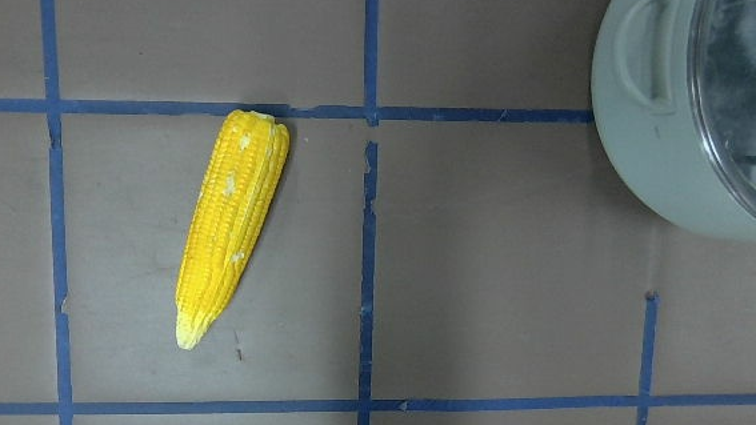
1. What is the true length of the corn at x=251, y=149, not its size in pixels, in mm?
Based on the photo, the length of the corn at x=251, y=149 is estimated at 185 millimeters.
